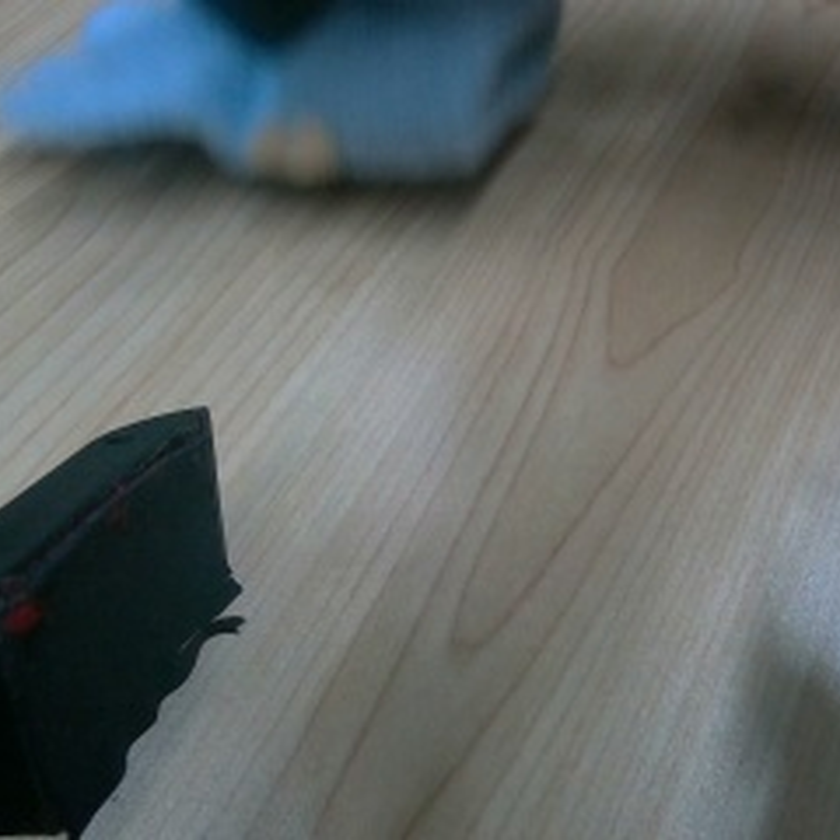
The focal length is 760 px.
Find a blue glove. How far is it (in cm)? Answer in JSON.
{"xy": [341, 89], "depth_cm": 15.7}
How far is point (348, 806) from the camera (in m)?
0.104
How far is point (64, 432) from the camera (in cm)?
14.0
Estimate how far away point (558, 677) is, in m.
0.112
